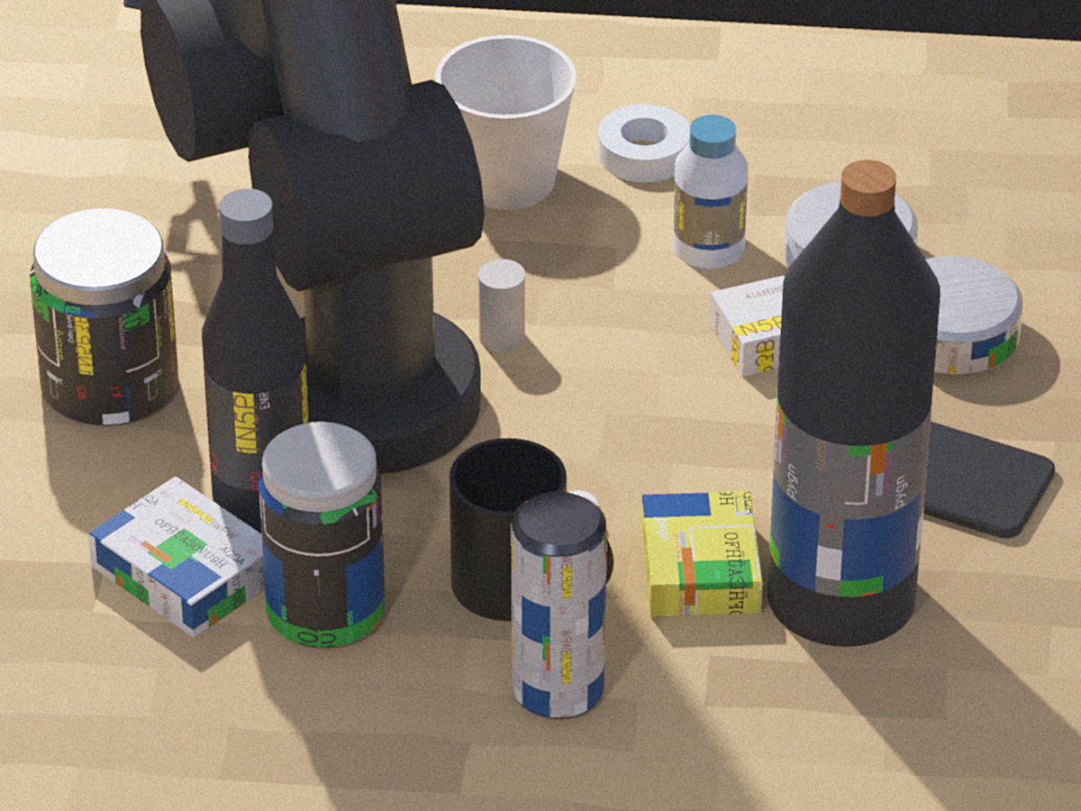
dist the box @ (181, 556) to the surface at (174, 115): 0.27 metres.
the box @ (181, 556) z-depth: 2.46 metres.
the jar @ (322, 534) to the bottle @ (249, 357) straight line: 0.12 metres.
